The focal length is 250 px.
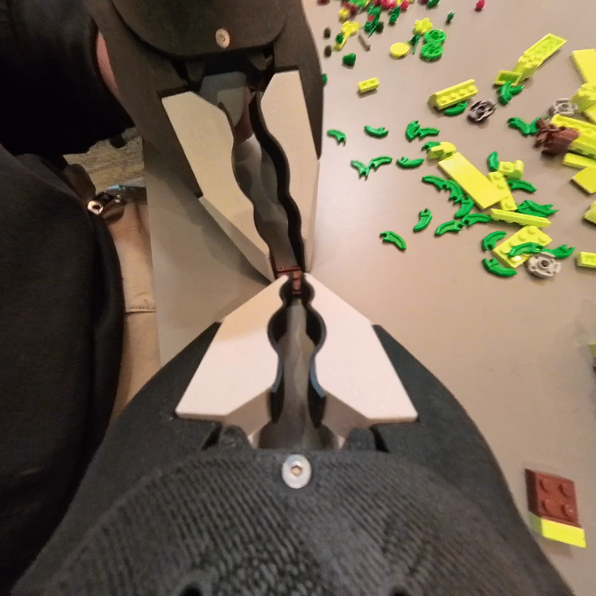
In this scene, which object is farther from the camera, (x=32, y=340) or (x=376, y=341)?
(x=32, y=340)

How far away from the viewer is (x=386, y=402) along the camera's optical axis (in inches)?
2.64

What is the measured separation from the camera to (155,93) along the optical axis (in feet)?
0.347

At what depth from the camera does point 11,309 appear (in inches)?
5.03

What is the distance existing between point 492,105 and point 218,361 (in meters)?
0.264

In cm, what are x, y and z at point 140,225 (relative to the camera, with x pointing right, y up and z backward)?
(-14.6, 6.7, -23.2)

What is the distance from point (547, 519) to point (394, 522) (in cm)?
12.9

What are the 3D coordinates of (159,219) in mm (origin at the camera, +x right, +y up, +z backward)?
(-106, 60, -191)

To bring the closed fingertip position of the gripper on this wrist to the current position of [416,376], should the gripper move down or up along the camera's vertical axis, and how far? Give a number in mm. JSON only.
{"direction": "down", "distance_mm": 38}

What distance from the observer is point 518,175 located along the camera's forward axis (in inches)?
6.74

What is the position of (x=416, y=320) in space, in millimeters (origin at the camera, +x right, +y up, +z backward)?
(72, -14, -151)

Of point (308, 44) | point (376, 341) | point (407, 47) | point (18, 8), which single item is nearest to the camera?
point (376, 341)

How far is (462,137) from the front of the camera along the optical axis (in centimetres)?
19.2

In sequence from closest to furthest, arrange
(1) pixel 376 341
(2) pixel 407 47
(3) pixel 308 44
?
(1) pixel 376 341 → (3) pixel 308 44 → (2) pixel 407 47

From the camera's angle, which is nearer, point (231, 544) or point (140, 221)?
point (231, 544)

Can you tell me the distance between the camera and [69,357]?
0.139 m

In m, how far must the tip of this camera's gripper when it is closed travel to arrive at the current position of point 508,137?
0.194

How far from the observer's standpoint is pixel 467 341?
145mm

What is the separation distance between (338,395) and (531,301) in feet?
0.502

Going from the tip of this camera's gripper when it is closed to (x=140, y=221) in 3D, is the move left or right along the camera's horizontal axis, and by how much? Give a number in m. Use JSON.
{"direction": "left", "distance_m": 0.148}

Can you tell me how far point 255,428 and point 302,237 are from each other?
0.351ft

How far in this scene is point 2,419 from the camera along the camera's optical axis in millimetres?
116

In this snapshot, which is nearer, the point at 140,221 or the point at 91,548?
the point at 91,548

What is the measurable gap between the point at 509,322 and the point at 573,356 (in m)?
0.034

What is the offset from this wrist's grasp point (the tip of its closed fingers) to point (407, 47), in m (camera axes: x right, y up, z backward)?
(0.098, 0.210, -0.071)

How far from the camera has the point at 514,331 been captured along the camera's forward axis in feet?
0.473

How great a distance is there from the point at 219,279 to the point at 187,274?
0.023 meters
